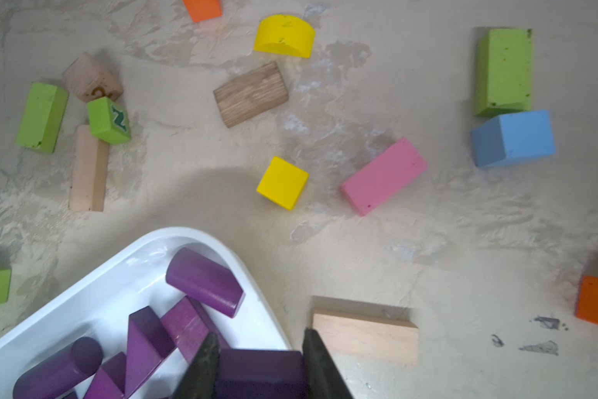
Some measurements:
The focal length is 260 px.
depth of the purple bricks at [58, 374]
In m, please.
0.21 m.
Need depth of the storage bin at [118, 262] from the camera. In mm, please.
178 mm.
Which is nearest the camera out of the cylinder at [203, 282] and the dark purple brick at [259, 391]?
The dark purple brick.
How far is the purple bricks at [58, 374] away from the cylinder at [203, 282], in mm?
139 mm.
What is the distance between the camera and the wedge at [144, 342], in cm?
20 cm.
